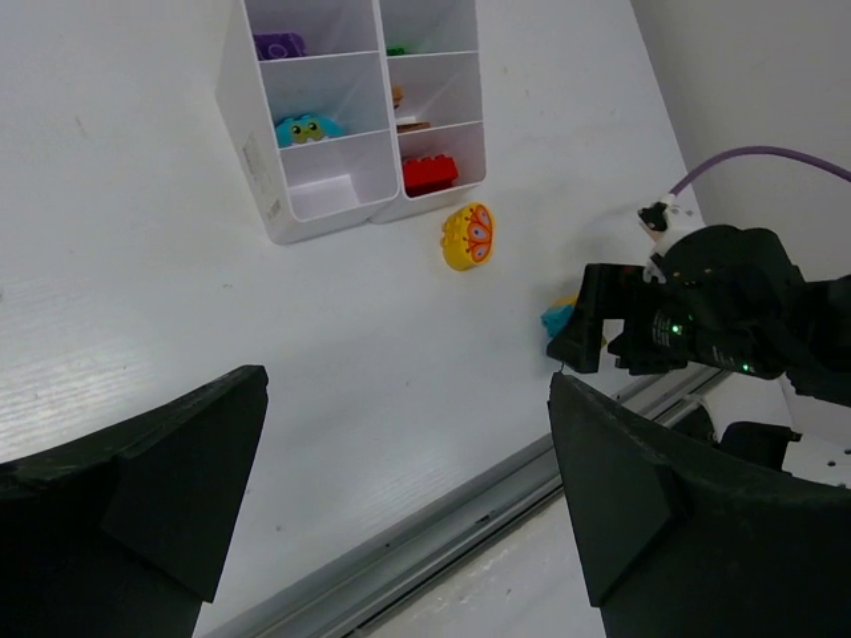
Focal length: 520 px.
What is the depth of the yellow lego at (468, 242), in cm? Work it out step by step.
Physical size ≈ 6.2 cm
Edge pixels: (468, 205), (468, 269)
Size in the image = 269 − 205 = 64 px
Distance from the camera = focal length × physical size ÷ size in the image = 520 × 6.2 ÷ 64 = 50.4 cm
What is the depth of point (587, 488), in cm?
11.3
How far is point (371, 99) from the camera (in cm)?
40.6
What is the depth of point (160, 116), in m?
0.407
